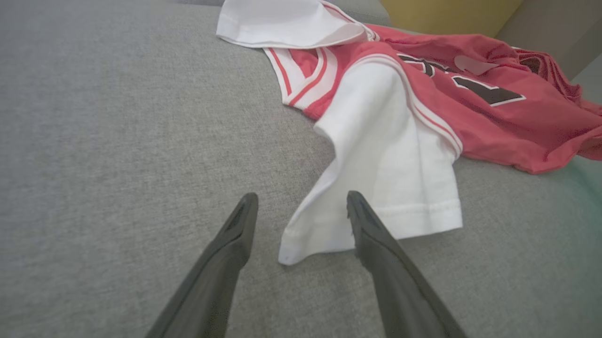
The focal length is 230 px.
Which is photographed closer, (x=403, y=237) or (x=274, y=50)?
(x=403, y=237)

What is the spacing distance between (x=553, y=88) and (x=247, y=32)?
0.304 m

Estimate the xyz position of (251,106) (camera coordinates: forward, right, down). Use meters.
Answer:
(0.153, -0.033, -0.048)

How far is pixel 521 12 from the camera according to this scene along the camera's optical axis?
0.595 metres

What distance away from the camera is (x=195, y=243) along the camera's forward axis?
0.099 metres

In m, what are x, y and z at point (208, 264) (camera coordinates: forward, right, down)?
(0.069, -0.028, 0.026)

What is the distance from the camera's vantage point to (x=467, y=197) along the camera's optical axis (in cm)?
15.9

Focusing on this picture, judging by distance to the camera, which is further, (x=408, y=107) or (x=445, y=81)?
(x=445, y=81)

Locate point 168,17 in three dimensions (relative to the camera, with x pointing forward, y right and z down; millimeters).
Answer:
(211, -126, -154)

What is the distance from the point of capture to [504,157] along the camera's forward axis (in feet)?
0.613

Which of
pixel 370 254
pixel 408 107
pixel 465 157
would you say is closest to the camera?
pixel 370 254

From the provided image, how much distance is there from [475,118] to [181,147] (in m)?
0.234

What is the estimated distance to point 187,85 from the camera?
0.499 feet

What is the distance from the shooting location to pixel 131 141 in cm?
11.8

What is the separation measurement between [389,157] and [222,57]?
0.150 m

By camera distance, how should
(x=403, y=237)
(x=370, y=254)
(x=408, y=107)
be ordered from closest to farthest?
(x=370, y=254)
(x=403, y=237)
(x=408, y=107)

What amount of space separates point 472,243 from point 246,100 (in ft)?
0.569

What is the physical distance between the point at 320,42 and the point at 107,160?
174 mm

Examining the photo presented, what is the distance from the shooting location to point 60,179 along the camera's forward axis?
0.324 feet

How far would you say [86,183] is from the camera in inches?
3.97

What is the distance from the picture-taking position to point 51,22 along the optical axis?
6.64 inches

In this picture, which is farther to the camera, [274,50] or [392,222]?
[274,50]
